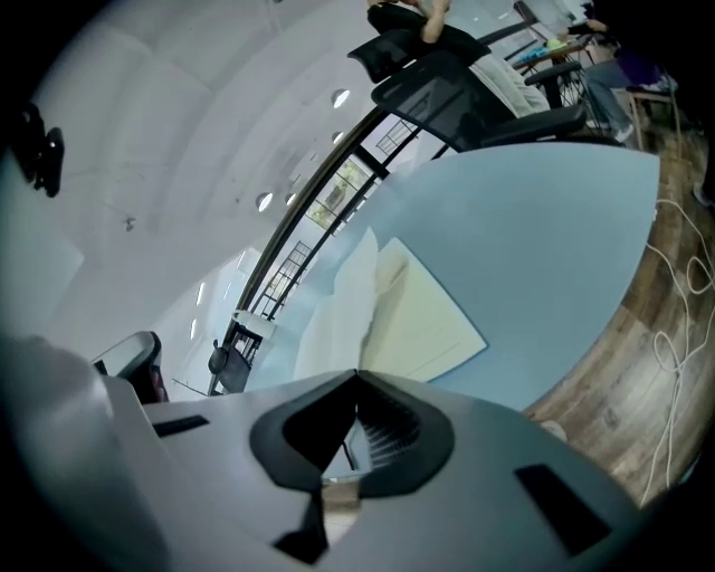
Farther one, the surface at (473, 342) or the notebook near (419, 320)? Answer in a sentence. Answer: The notebook near (419, 320) is deeper.
camera to the surface at (459, 142) distance pls
Report lengths in centimeters. Tell me briefly. Answer: 39.4 centimetres.
What's the camera depth reading for the surface at (222, 161), in centimeters? Answer in a sentence. Answer: I'd estimate 254.5 centimetres.
